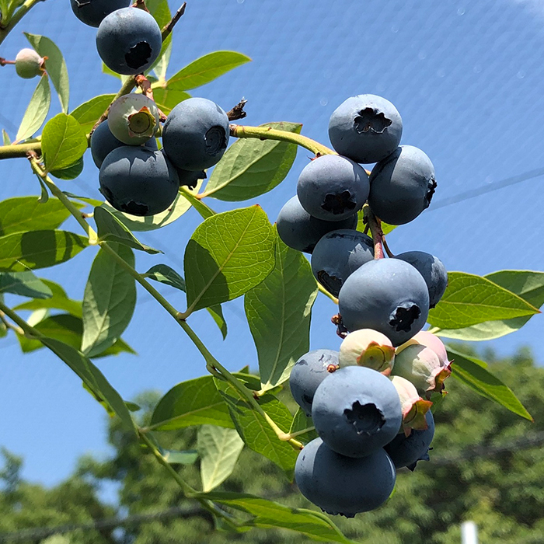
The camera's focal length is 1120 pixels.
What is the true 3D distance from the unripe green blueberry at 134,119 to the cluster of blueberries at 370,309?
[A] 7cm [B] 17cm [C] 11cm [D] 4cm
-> [A] 7cm
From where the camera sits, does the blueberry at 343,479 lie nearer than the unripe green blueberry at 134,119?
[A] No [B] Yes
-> [B] Yes
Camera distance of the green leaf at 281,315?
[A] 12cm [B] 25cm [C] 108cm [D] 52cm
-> [B] 25cm
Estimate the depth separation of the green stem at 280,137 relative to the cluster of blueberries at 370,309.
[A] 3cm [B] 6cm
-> [A] 3cm
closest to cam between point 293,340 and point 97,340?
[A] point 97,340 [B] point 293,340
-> [B] point 293,340
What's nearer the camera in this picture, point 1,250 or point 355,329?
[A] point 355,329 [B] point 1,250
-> [A] point 355,329
